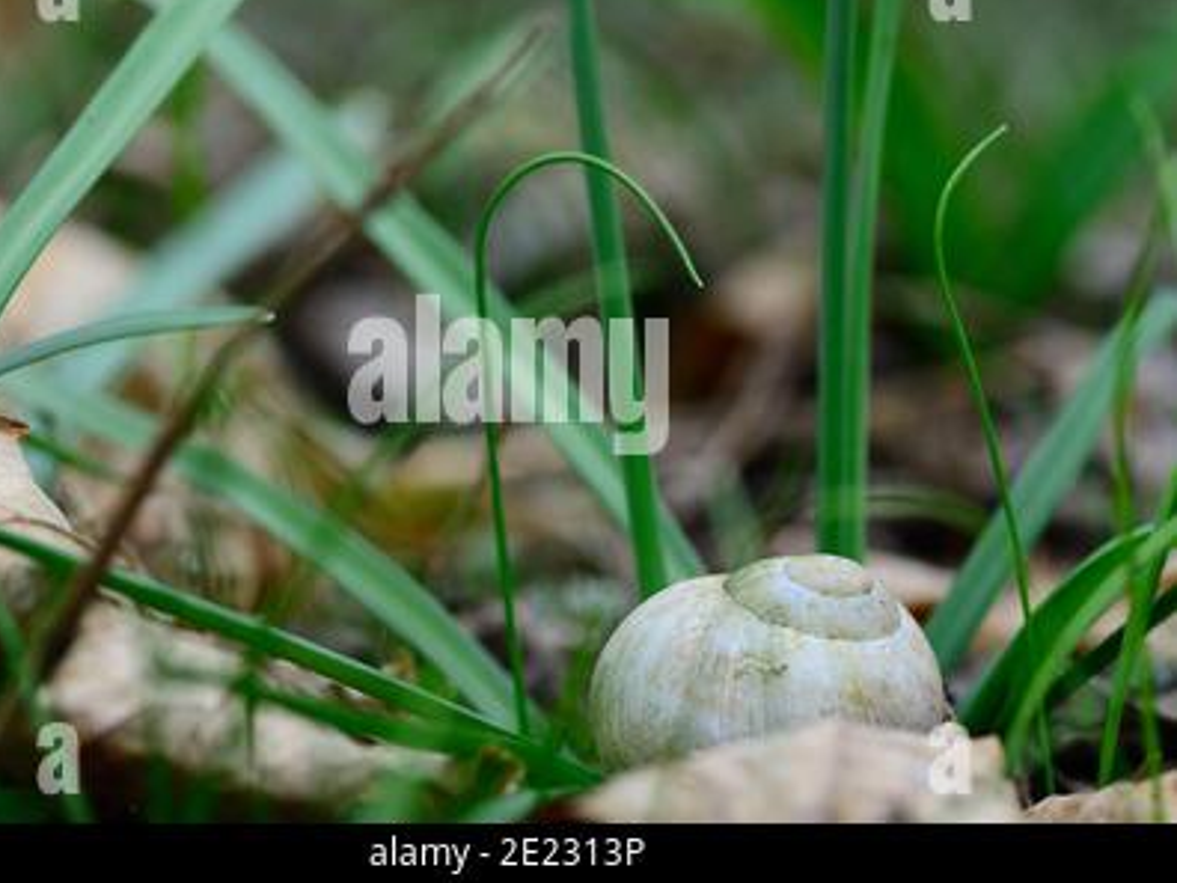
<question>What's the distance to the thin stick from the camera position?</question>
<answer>About 0.303 metres</answer>
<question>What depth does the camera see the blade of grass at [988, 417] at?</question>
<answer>About 0.355 metres</answer>
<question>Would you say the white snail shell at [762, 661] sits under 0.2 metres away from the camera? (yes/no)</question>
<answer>No</answer>
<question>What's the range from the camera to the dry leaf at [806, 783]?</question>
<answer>About 0.316 metres</answer>
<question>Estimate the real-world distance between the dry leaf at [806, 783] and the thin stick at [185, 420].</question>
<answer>About 0.072 metres</answer>
